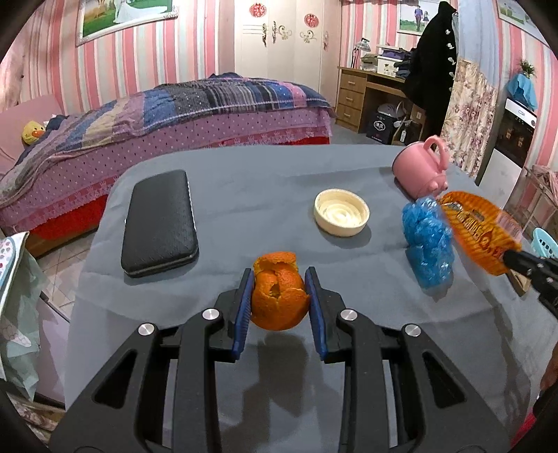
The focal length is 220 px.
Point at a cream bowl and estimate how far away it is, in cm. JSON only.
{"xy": [342, 213], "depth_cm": 22.9}
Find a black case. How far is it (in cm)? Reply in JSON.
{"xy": [160, 223], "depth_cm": 19.6}
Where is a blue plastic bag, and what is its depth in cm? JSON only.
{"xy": [427, 240], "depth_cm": 16.2}
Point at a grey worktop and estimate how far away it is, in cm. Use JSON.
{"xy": [244, 195], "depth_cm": 25.3}
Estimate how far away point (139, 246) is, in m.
0.17
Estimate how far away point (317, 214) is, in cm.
21.8
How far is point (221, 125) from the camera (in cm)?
91.1
